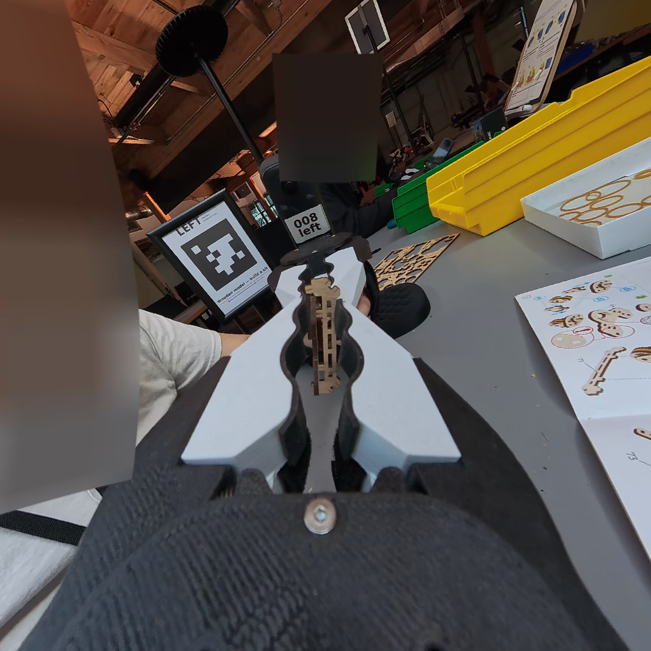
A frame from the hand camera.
Question: Range to the spot at pixel (475,220)?
Answer: 414 mm

Question: Range to the spot at pixel (148,98)?
Answer: 3351 mm

Question: Range to the spot at pixel (212,487)?
Answer: 58 mm

Question: Range to the spot at pixel (450,7)?
Answer: 4891 mm

Question: Range to the spot at pixel (464,25)?
Answer: 4924 mm

